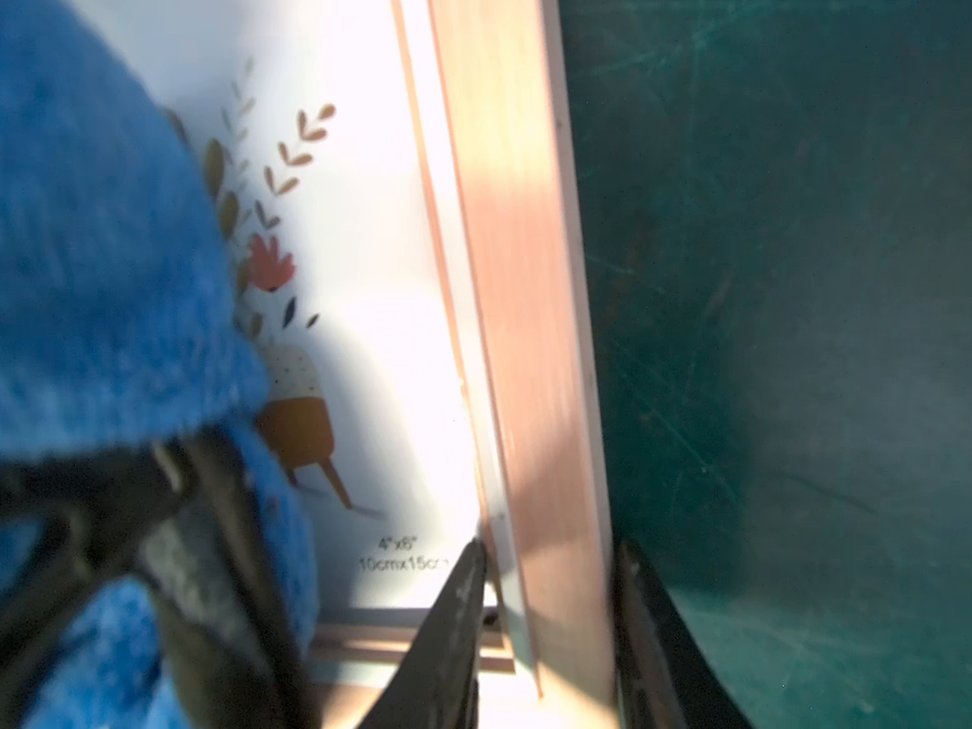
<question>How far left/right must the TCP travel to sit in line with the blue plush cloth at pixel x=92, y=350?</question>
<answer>Left by 2.3 inches.</answer>
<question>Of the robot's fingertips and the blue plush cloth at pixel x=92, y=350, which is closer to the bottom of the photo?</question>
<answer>The robot's fingertips.</answer>
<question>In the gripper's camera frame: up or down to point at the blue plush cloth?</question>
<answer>Up.</answer>
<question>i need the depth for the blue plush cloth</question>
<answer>2.2 inches.</answer>
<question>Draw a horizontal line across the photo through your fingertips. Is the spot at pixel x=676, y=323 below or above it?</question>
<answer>Above.</answer>
